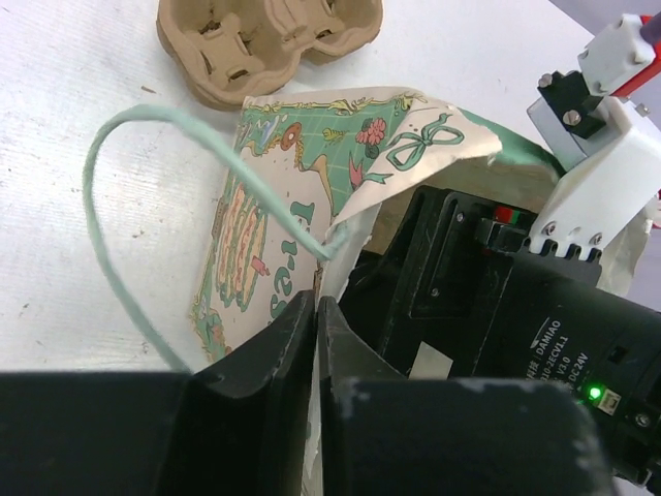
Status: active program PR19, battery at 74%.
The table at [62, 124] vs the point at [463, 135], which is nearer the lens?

the point at [463, 135]

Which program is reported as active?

The active program is PR19.

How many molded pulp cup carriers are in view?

There is one molded pulp cup carrier.

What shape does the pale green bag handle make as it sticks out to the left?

A curved loop

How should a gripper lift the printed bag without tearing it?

Pinch its top edge or handle gently and lift it slowly straight up.

